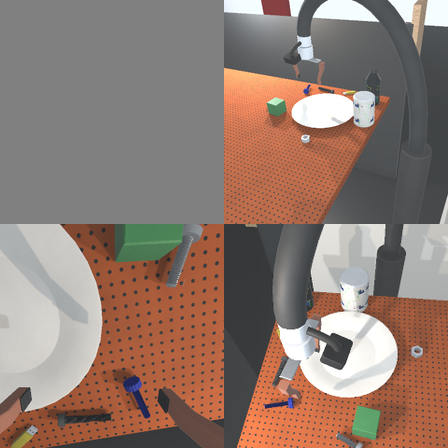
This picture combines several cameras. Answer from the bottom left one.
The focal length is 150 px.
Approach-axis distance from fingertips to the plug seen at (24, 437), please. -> 7.6 centimetres
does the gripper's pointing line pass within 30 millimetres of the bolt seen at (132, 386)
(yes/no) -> no
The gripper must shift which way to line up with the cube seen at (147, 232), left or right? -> right
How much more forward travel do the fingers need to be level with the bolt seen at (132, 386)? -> 6.4 centimetres
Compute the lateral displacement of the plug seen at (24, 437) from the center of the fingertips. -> 11.0 centimetres left
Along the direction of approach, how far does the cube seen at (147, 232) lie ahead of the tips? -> 3.9 centimetres
